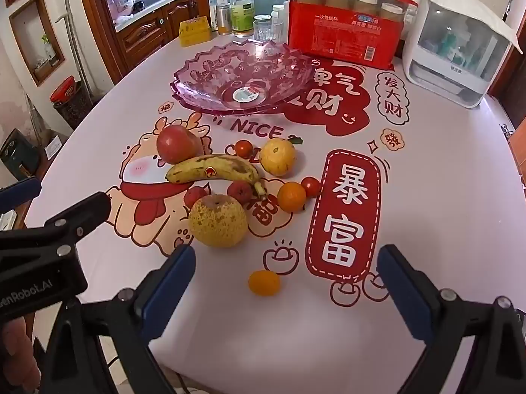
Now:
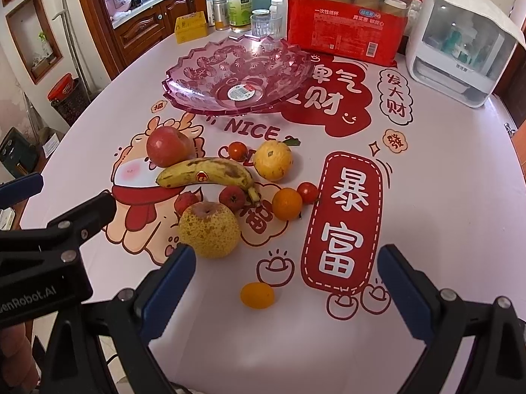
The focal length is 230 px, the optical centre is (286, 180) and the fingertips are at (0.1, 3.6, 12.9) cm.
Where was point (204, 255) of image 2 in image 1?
[213, 244]
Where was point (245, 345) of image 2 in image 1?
[252, 333]
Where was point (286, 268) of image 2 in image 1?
[291, 257]
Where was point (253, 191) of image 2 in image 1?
[259, 185]
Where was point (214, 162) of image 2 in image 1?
[222, 159]
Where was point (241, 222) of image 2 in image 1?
[248, 215]
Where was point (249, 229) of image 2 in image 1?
[255, 221]
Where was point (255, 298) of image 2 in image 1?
[262, 286]
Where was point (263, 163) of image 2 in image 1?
[269, 158]
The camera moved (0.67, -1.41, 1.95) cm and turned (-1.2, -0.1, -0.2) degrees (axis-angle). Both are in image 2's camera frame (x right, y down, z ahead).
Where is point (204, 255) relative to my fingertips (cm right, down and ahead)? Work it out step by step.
In image 1: (213, 244)
Lens distortion: too large to triangulate
Estimated depth ≈ 23.3 cm
Right of the camera ≈ -9.1 cm
Down from the camera ≈ 8.2 cm
From the fingertips = (right, down, depth) - fingertips = (-9.1, 8.2, 23.3) - (0.1, 3.6, 12.9) = (-9.2, 4.6, 10.4) cm
Between the fingers? no
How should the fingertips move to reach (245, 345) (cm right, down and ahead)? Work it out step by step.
In image 1: (252, 333)
Lens distortion: too large to triangulate
Estimated depth ≈ 21.4 cm
Right of the camera ≈ -4.7 cm
Down from the camera ≈ 19.2 cm
From the fingertips = (right, down, depth) - fingertips = (-4.7, 19.2, 21.4) - (0.1, 3.6, 12.9) = (-4.8, 15.6, 8.5) cm
Between the fingers? no
